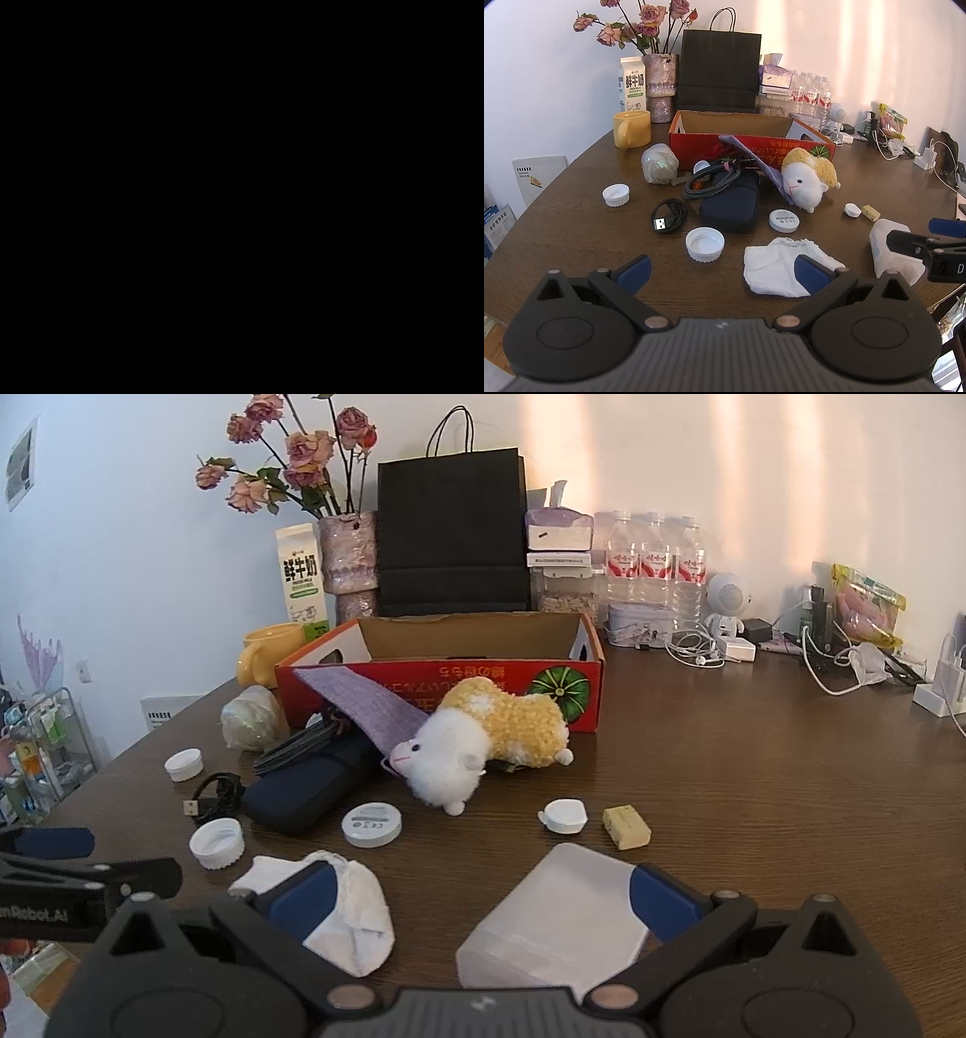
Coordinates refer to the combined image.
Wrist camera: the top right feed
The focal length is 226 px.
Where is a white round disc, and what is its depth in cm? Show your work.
Pixel: (783, 220)
Edge pixels: (769, 216), (798, 226)
Size in pixels = sqrt((798 - 769)^2 + (226 - 216)^2) = 31 px
Actual size ≈ 4.1 cm
Distance = focal length * actual size / size in pixels = 226 * 4.1 / 31 = 29.9 cm
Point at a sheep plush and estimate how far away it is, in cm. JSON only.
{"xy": [809, 181], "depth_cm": 30.8}
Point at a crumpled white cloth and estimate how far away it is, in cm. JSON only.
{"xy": [779, 268], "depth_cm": 22.1}
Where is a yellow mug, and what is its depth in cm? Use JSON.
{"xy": [631, 128], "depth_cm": 47.0}
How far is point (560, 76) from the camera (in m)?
0.656
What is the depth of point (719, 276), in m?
0.220
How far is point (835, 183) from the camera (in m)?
0.364
